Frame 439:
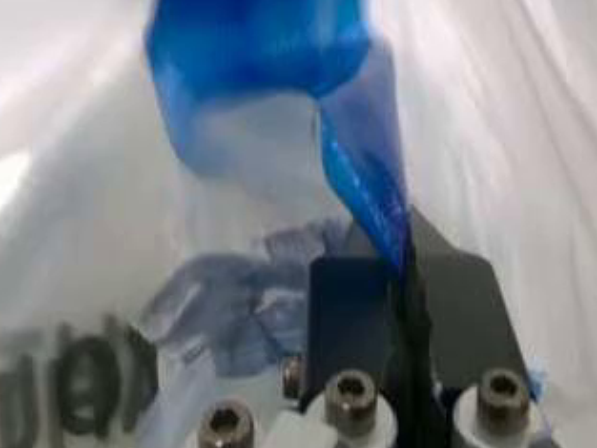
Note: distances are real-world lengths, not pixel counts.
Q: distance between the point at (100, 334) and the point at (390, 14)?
The 3D distance between the point at (100, 334) and the point at (390, 14) comes to 18.7cm.

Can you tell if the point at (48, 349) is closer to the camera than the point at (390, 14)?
yep

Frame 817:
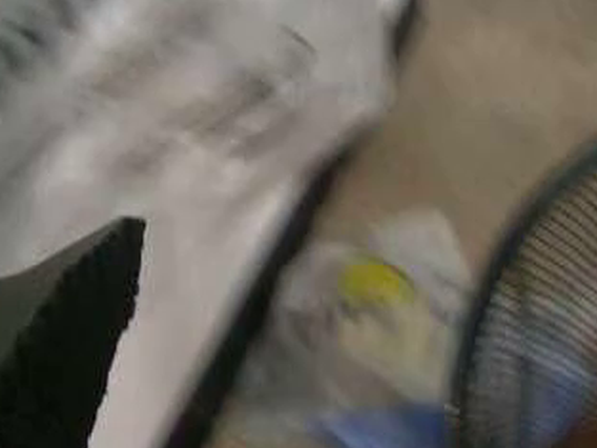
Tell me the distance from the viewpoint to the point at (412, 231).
The point at (412, 231) is at a depth of 57.2cm.

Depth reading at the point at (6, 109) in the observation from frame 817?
The picture puts the point at (6, 109) in the observation from frame 817 at a depth of 24.3cm.

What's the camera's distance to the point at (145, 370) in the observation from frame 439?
The camera is separated from the point at (145, 370) in the observation from frame 439 by 25.9cm.

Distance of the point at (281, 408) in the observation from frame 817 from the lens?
The camera sees the point at (281, 408) in the observation from frame 817 at a depth of 49.0cm.

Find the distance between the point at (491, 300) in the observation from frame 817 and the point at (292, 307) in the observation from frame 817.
The point at (491, 300) in the observation from frame 817 and the point at (292, 307) in the observation from frame 817 are 26.8cm apart.

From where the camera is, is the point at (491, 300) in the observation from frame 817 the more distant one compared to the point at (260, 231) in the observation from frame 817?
nope

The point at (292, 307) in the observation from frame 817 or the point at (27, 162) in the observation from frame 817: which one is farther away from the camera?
Of the point at (292, 307) in the observation from frame 817 and the point at (27, 162) in the observation from frame 817, the one farther from the camera is the point at (292, 307) in the observation from frame 817.

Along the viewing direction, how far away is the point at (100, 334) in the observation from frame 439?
From where the picture was taken, the point at (100, 334) in the observation from frame 439 is about 24.8cm away.

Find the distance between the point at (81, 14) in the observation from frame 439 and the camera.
The z-distance from the camera to the point at (81, 14) in the observation from frame 439 is 25.9cm.

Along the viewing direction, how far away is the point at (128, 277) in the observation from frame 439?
From the lens, the point at (128, 277) in the observation from frame 439 is about 25.3cm away.

